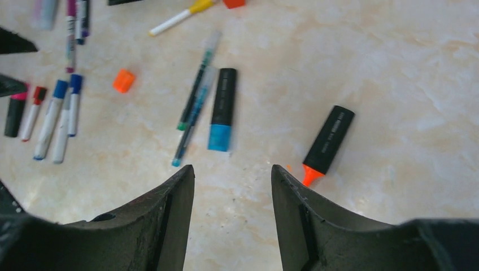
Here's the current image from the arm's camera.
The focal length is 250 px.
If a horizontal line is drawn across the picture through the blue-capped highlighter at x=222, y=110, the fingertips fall below it.
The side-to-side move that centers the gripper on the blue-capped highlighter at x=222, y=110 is 0.7 inches to the left.
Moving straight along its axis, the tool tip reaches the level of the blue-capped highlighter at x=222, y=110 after 5.5 inches.
